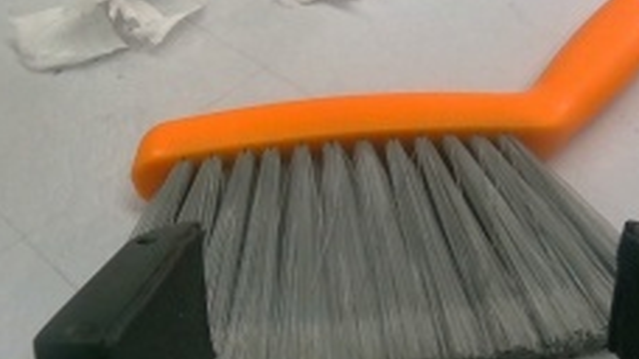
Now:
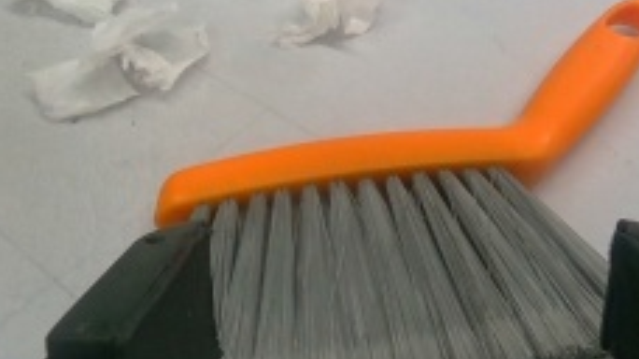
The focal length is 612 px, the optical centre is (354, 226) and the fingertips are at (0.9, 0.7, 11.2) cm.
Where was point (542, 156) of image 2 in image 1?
[558, 126]
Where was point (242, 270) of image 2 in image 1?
[222, 232]
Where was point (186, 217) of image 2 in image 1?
[165, 174]
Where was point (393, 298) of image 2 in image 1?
[386, 270]
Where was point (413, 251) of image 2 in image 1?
[410, 220]
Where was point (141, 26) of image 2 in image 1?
out of view
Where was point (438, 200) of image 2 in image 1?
[441, 167]
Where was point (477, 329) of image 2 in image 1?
[477, 308]
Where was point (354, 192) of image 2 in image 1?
[350, 154]
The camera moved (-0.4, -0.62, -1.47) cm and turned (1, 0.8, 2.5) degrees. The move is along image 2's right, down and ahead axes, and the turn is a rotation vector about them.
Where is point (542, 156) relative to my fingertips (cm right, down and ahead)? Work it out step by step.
Match in image 1: (558, 126)
Lens distortion: small
Corrected for the turn = (558, 126) rotated by (-1, -0.8, -2.5) degrees = (544, 129)
Shift in y = 129 - 156 = -27 px
Pixels from centre = 129 - 226 = -97 px
Depth = (focal length · move down - pixels from centre · move ahead) / shift = (612 · (-0.62) - (-97) · (-1.47)) / (-27) = (-379.44 - 142.59) / (-27) = -522.03 / (-27) = 19.3 cm
Right of the camera = (x - centre x) · depth / focal length = (542 - 354) · 19.3 / 612 = 5.9 cm
Down from the camera = (y - centre y) · depth / focal length = (156 - 226) · 19.3 / 612 = -2.2 cm
Offset = (right, down, depth) - fingertips = (5.9, -2.2, 19.3) - (0.9, 0.7, 11.2) = (5.0, -2.9, 8.1) cm
Between the fingers? no
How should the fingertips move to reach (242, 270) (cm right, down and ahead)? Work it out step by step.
Match in image 1: (222, 232)
Lens distortion: small
Corrected for the turn = (222, 232) rotated by (-1, -0.8, -2.5) degrees = (214, 249)
Shift in x = 214 - 242 = -28 px
Pixels from centre = 214 - 354 = -140 px
Depth = (focal length · move right - pixels from centre · move ahead) / shift = (612 · (-0.4) - (-140) · (-1.47)) / (-28) = (-244.8 - 205.8) / (-28) = -450.6 / (-28) = 16.1 cm
Right of the camera = (x - centre x) · depth / focal length = (242 - 354) · 16.1 / 612 = -2.9 cm
Down from the camera = (y - centre y) · depth / focal length = (270 - 226) · 16.1 / 612 = 1.2 cm
Offset = (right, down, depth) - fingertips = (-2.9, 1.2, 16.1) - (0.9, 0.7, 11.2) = (-3.8, 0.5, 4.9) cm
Between the fingers? no
